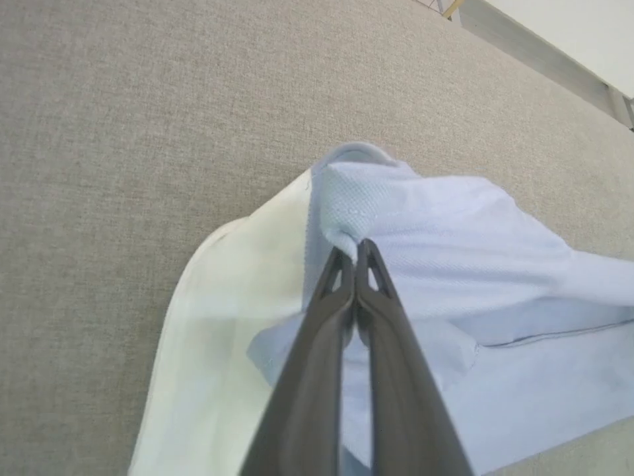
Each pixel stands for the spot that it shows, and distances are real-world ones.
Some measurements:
the spot at (529, 180) ↔ the spot at (162, 340) distance:
13.6 inches.
the spot at (411, 123) depth from viewpoint:
10.1 inches.
3D dist the spot at (209, 237) to the spot at (537, 101):
16.0 inches.
additional distance the spot at (529, 180) beyond the spot at (385, 61):
1.9 inches.
